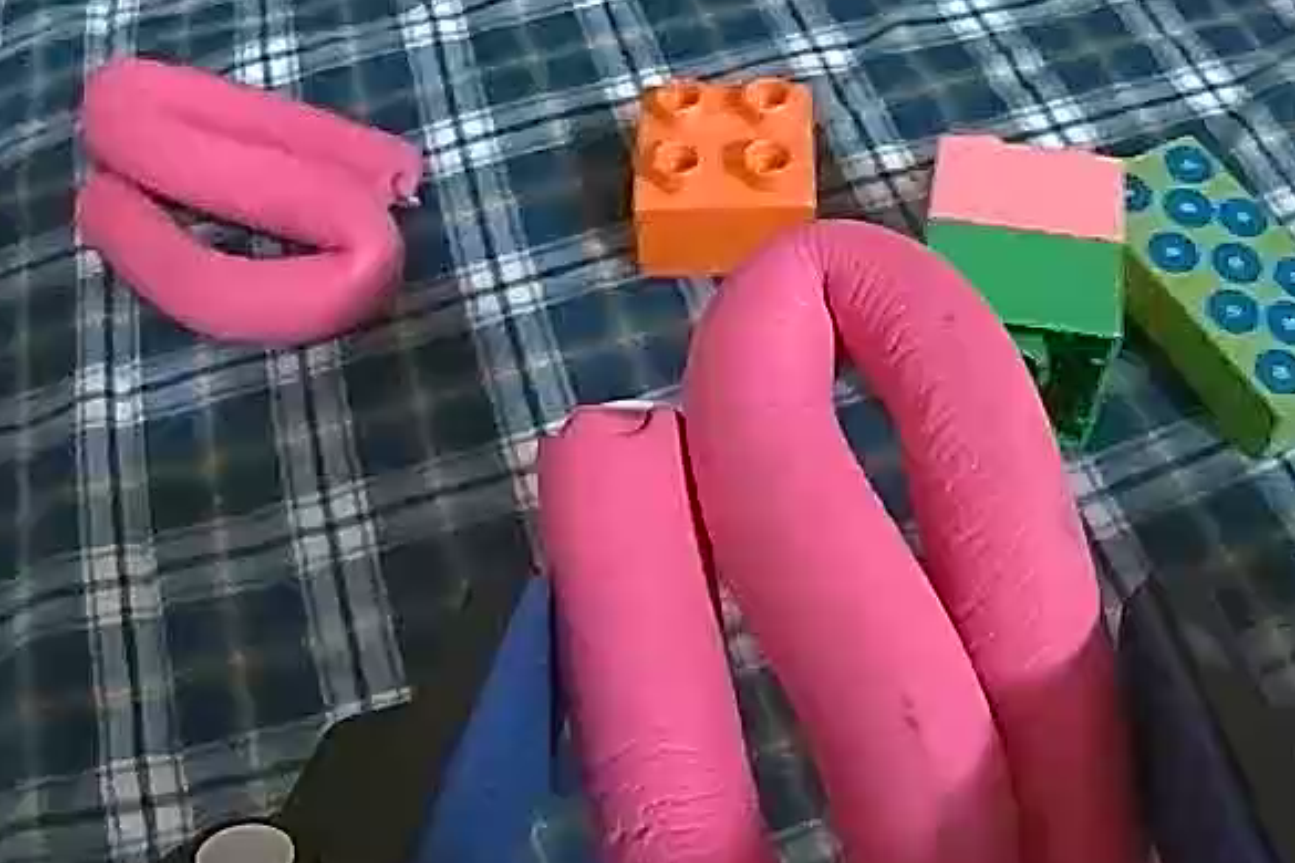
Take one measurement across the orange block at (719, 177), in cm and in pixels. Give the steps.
Real size ≈ 3.1 cm
Edges: (634, 177), (815, 177)
Size in the image = 815 − 634 = 181 px
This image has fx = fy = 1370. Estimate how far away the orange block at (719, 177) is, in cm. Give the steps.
Depth = focal length × real size / size in the image = 1370 × 3.1 / 181 = 23.5 cm
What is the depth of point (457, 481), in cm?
21.2
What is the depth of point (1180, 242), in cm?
23.3
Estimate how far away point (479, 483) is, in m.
0.21
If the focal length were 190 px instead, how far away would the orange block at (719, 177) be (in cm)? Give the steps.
Depth = focal length × real size / size in the image = 190 × 3.1 / 181 = 3.3 cm
